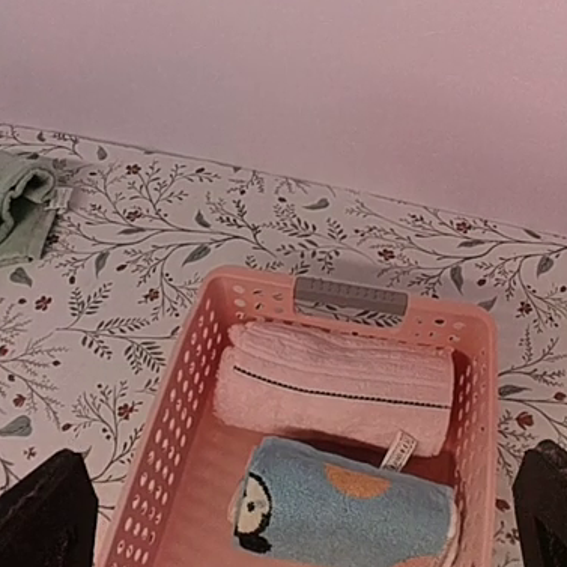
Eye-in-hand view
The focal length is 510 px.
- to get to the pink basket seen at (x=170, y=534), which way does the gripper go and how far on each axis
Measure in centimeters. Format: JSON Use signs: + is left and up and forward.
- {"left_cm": 8.9, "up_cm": -23.8, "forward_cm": 11.8}
